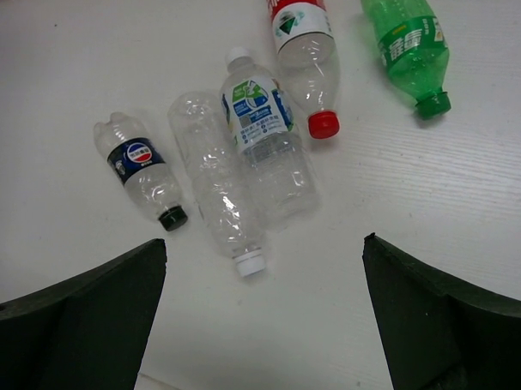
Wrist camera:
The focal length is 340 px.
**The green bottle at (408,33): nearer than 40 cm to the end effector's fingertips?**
yes

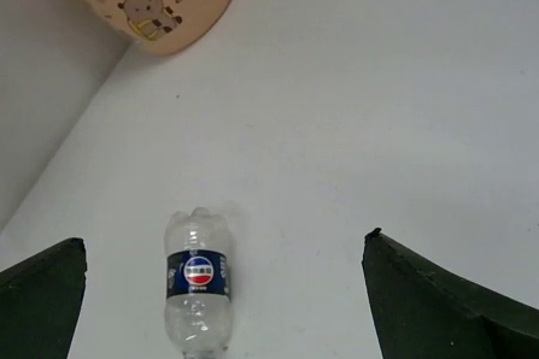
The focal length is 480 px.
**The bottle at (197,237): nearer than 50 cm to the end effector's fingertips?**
yes

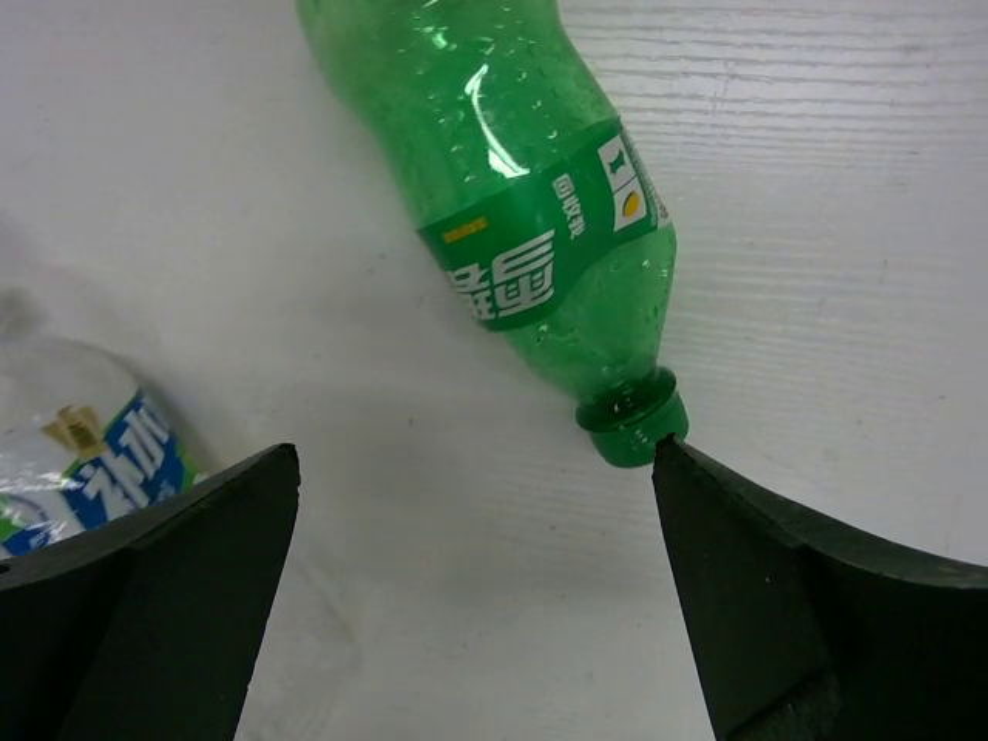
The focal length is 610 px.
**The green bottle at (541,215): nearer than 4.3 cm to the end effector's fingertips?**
no

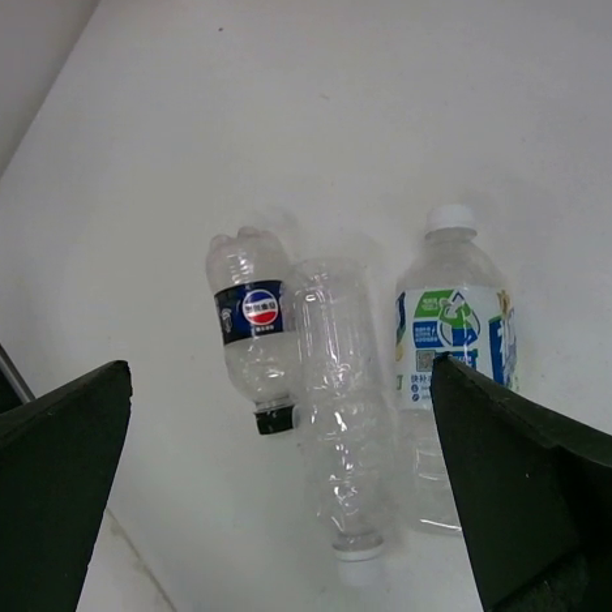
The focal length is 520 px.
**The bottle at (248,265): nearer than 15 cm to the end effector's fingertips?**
no

